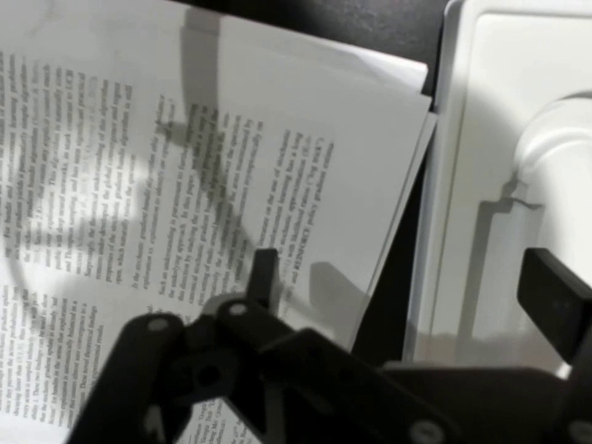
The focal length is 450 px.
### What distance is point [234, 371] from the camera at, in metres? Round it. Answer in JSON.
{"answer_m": 0.12}

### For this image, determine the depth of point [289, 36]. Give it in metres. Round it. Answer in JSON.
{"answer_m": 0.16}

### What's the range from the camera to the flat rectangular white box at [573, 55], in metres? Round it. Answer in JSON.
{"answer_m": 0.15}

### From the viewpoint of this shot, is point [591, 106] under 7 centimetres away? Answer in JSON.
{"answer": false}

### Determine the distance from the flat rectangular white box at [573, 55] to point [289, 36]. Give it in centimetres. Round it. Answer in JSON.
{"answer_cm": 10}

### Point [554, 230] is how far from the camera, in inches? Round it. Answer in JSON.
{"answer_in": 7}

